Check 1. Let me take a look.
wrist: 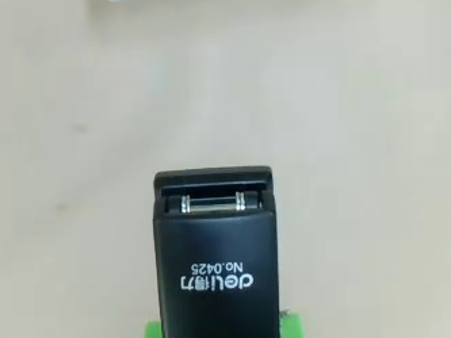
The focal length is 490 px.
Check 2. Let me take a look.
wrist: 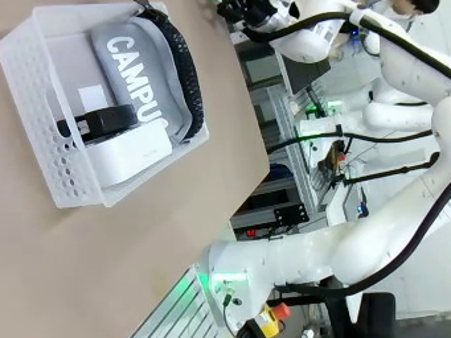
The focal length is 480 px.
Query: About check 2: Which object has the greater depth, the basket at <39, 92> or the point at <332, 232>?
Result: The point at <332, 232>
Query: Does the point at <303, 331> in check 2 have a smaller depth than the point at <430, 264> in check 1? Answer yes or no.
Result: No
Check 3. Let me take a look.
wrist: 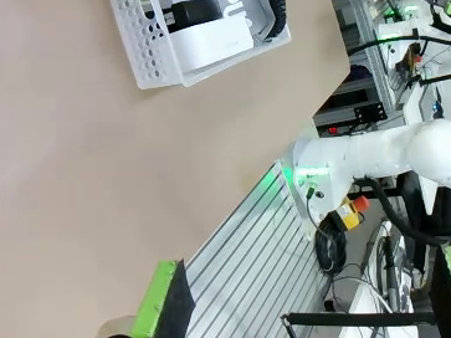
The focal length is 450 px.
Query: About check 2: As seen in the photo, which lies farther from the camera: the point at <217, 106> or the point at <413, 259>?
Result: The point at <413, 259>
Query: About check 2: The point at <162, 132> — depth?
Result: 597 mm
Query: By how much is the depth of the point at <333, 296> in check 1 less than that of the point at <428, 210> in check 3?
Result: 1779 mm
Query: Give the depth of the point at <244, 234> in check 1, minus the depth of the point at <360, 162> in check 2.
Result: -2580 mm
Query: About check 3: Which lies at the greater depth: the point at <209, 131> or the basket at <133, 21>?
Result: The point at <209, 131>
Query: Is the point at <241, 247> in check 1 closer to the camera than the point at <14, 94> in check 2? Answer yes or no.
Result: Yes
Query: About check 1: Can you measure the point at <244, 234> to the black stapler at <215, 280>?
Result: 12 mm
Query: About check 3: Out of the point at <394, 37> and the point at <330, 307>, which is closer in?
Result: The point at <330, 307>
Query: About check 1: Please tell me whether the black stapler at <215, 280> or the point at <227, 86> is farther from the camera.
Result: The point at <227, 86>
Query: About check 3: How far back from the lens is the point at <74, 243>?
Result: 421 mm
